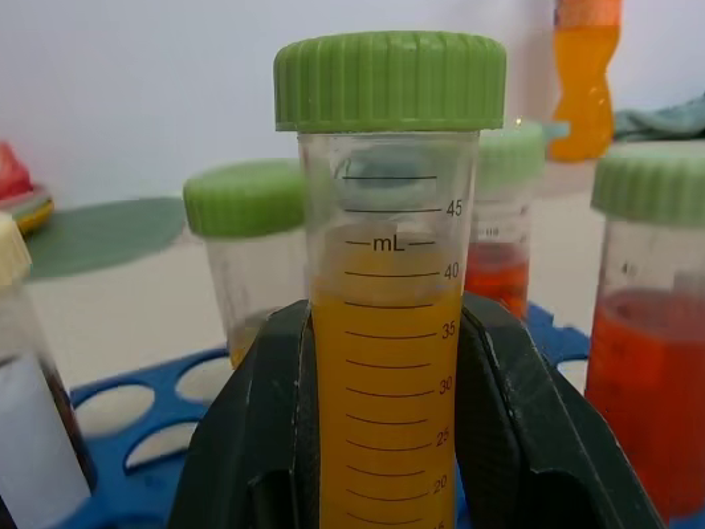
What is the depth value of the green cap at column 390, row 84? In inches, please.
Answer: It's 2.7 in away.
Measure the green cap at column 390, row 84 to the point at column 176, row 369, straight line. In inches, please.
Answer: Around 5.9 in, point to point.
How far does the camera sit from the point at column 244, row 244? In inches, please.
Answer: 4.9 in from the camera.
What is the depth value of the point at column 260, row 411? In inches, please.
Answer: 2.6 in from the camera.
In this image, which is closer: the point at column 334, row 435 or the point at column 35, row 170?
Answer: It looks like the point at column 334, row 435 is nearer.
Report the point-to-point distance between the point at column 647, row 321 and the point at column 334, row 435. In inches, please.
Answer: About 2.8 in apart.
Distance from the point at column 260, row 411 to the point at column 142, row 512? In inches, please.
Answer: That's roughly 3.5 in.
